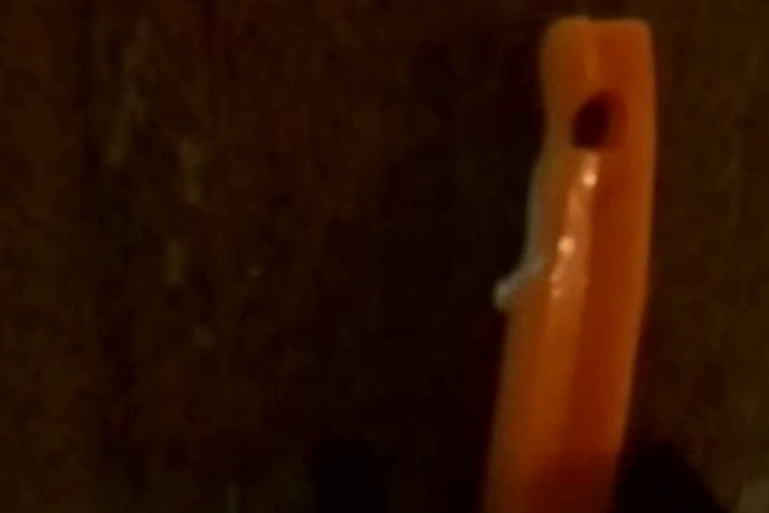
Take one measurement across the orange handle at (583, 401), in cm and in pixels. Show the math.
Real size: about 1.6 cm
Opposite edges: (499, 387), (629, 409)
Apparent size = sqrt((629 - 499)^2 + (409 - 387)^2) = 132 px
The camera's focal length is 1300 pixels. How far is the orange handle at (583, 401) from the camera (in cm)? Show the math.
Depth = focal length * real size / apparent size = 1300 * 1.6 / 132 = 15.8 cm
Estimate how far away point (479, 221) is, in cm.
16.4
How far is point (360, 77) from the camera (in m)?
0.159
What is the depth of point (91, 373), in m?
0.168
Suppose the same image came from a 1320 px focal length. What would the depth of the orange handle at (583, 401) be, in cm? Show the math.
Depth = focal length * real size / apparent size = 1320 * 1.6 / 132 = 16.0 cm
